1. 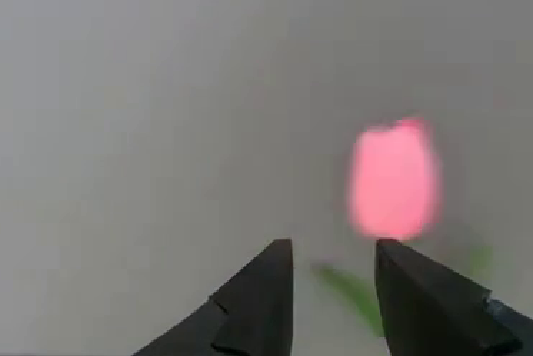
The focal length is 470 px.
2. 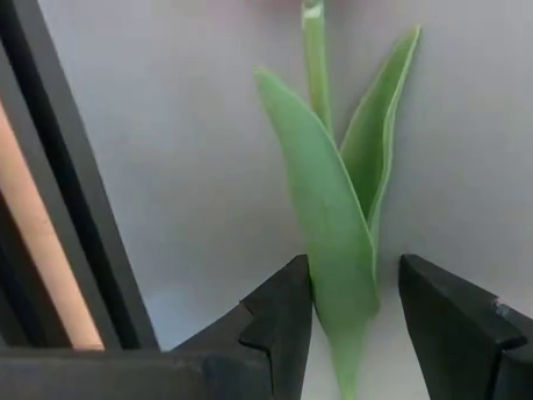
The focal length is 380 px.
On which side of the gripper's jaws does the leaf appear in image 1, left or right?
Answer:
right
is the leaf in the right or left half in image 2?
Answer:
right
